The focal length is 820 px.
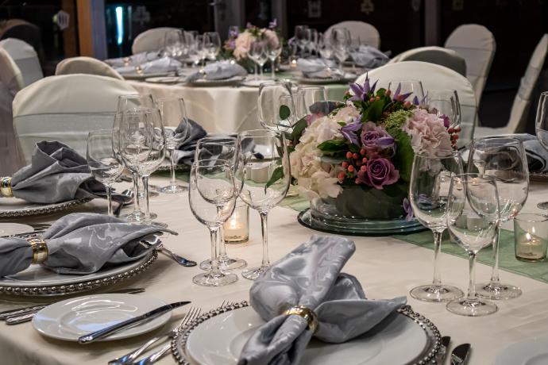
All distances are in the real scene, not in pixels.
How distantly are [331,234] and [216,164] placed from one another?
0.40 metres

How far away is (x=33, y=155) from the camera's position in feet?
6.30

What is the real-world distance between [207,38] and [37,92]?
2421 mm

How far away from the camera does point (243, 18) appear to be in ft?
27.9

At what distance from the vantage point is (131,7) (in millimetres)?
7965

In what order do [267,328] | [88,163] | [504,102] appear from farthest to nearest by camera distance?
1. [504,102]
2. [88,163]
3. [267,328]

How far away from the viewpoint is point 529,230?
4.79 ft

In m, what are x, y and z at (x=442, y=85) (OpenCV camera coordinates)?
(0.58, -0.33, 2.81)

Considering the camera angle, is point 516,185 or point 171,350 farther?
point 516,185

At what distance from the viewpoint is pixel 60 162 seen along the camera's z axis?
1.96 meters

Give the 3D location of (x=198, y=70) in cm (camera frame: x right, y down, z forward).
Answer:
(-46, -69, 500)

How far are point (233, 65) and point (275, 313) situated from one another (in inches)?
142

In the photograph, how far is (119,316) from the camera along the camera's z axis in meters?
1.21

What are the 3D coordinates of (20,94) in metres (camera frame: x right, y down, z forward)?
(-0.85, -0.30, 2.74)

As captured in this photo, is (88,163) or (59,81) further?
(59,81)

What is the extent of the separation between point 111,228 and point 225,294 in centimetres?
28

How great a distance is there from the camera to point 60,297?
1.35 metres

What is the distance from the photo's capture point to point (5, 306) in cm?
132

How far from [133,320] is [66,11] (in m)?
6.95

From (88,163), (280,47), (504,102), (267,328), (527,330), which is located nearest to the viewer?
(267,328)

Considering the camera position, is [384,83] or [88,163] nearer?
[88,163]

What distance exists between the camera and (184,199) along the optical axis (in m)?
2.02

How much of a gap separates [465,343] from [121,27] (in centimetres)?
726
